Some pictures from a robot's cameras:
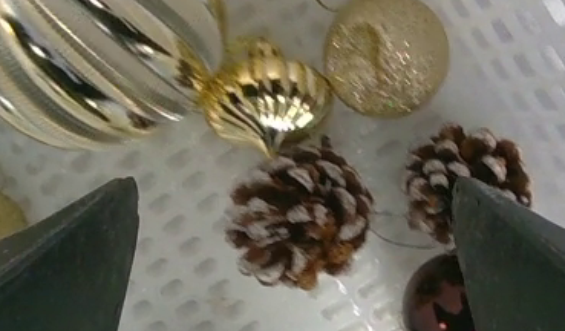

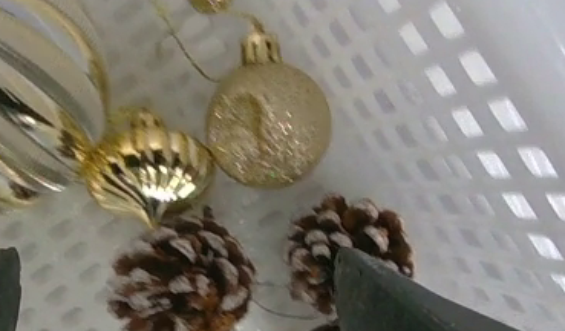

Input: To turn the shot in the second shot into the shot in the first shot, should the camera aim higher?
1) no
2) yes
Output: 1)
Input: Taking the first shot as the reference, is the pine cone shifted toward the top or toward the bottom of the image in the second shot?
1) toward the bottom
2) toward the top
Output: 1)
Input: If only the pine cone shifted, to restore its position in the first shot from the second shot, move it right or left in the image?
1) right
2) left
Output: 1)
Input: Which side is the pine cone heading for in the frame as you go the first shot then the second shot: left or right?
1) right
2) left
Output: 2)
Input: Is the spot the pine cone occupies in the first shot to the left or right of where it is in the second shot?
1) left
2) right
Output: 2)
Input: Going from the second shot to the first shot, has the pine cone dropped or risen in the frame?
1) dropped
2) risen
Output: 2)
